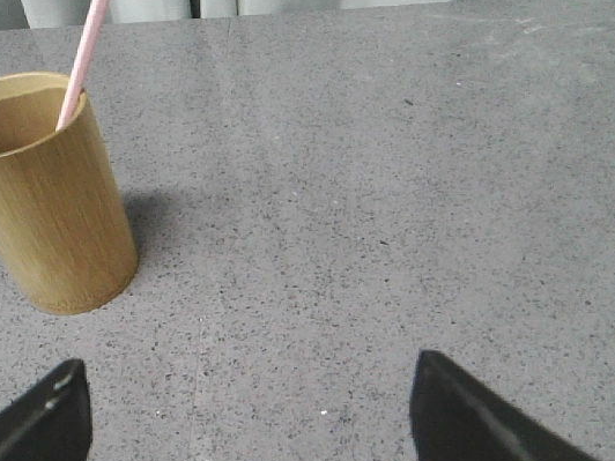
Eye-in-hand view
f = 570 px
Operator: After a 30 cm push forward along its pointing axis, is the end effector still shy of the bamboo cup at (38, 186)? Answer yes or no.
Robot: no
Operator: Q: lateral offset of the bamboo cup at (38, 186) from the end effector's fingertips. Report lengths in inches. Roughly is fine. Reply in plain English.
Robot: Measured sideways from the fingers, the position of the bamboo cup at (38, 186) is 4 in left.
